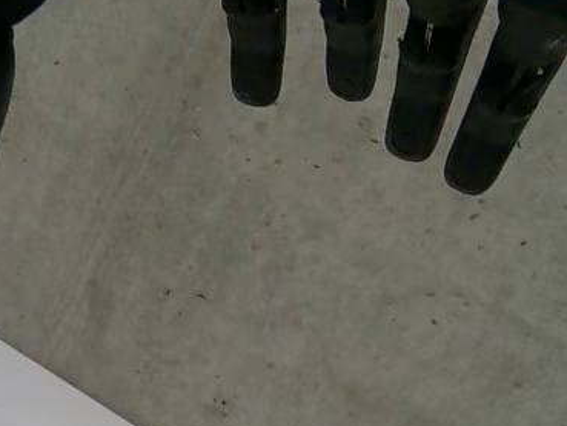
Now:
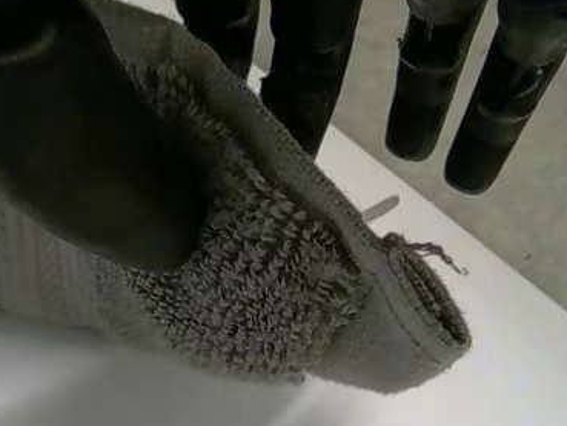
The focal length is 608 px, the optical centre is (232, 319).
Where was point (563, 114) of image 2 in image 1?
[347, 415]
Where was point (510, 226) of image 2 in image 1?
out of view
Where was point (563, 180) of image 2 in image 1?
out of view
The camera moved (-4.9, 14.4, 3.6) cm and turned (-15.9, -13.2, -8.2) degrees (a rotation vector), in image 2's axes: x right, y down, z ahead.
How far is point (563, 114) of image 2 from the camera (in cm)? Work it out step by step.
Same point in image 1: (347, 415)
Lens distortion: small
Without the rotation = (347, 415) rotated by (15.9, 13.2, 8.2) degrees = (496, 273)
Shift in y = 273 - 114 = 159 px
Pixels from centre = 273 - 319 = -46 px
Depth = (focal length * move down - pixels from centre * move ahead) / shift = (608 * 14.4 - (-46) * 3.6) / 159 = (8755.2 - (-165.6)) / 159 = 8920.8 / 159 = 56.1 cm
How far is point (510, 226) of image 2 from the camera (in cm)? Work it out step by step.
Same point in image 1: out of view, so can't triangulate
Depth by eye ≈ 60.5 cm
